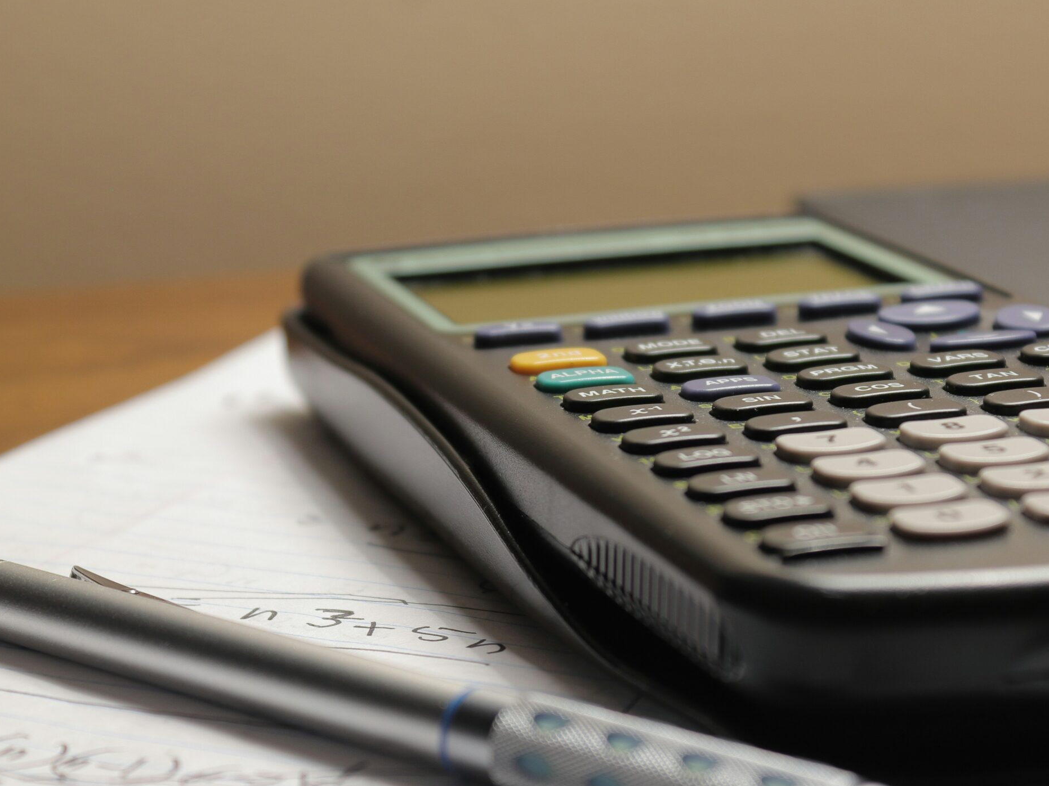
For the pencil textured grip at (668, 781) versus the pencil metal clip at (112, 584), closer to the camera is the pencil textured grip.
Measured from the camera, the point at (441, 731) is 25.6 cm away.
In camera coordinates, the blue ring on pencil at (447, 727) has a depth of 25.6 cm.
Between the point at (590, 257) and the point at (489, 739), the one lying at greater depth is the point at (590, 257).
